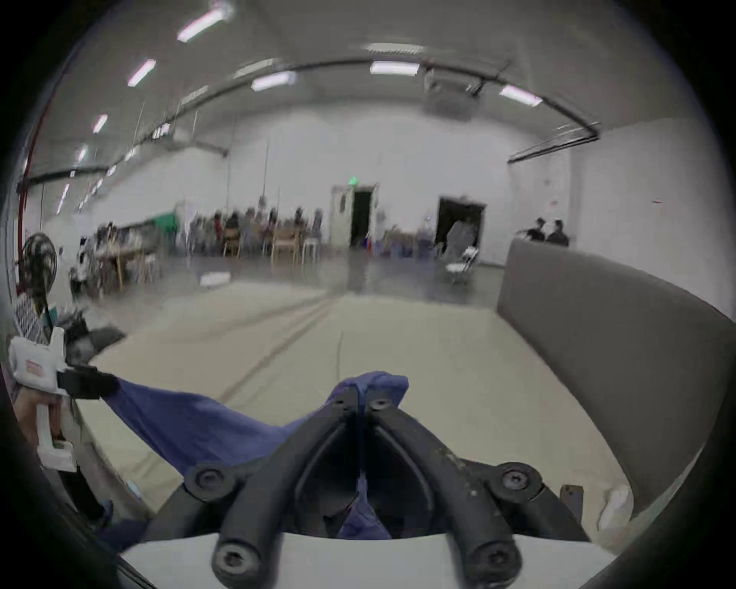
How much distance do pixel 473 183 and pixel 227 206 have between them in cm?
909.7

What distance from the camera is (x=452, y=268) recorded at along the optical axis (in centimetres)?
344.9

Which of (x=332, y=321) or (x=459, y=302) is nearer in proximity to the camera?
(x=332, y=321)

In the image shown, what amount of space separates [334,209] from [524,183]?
674.1 cm

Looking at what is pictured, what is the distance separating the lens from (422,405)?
584mm

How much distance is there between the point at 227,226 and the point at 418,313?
573.2 cm

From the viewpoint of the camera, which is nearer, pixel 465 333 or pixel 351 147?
pixel 465 333

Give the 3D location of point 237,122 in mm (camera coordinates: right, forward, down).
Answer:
(-5271, 5871, -6957)

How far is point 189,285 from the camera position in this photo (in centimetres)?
294.6

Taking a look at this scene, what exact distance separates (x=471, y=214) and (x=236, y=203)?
857.4cm

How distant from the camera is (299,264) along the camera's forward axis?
4.68 meters

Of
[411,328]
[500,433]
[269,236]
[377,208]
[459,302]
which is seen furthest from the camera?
[377,208]

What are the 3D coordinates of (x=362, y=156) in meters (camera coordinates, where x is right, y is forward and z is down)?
(-0.172, 6.153, -4.484)

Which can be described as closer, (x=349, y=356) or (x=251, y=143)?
(x=349, y=356)

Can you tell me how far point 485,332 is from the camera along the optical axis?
1052 mm

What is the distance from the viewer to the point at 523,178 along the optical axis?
220.39 inches

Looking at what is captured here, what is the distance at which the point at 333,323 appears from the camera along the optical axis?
1.05 meters

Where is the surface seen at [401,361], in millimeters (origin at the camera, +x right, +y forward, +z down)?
(128, 802, 252)

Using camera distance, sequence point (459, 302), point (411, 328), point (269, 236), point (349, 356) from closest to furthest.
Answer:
point (349, 356)
point (411, 328)
point (459, 302)
point (269, 236)

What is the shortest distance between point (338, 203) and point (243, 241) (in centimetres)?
340.5

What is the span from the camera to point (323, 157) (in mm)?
6264

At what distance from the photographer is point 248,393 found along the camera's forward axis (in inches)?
21.85

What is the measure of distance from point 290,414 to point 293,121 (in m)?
8.76
